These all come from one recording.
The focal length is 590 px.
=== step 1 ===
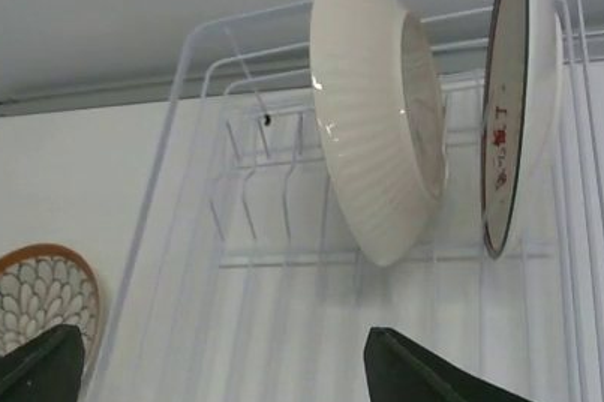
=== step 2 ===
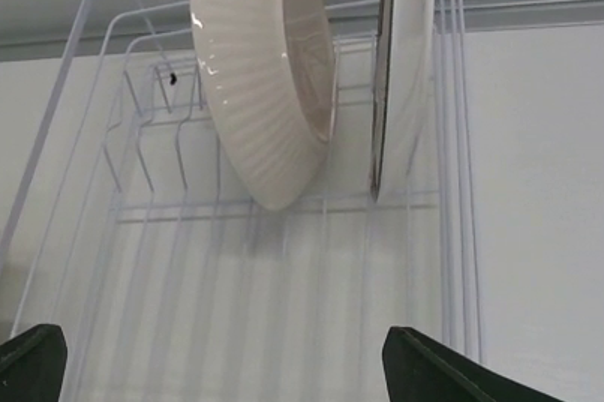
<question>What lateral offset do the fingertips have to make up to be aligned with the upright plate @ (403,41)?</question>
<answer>right: 9.6 centimeters</answer>
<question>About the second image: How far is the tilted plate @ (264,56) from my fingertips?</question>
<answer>23.8 centimeters</answer>
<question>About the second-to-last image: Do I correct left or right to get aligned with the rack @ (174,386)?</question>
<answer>left</answer>
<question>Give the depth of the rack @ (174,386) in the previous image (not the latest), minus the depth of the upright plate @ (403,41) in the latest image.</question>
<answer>19.1 centimeters</answer>
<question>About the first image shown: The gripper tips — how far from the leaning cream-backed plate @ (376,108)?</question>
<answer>23.1 centimeters</answer>
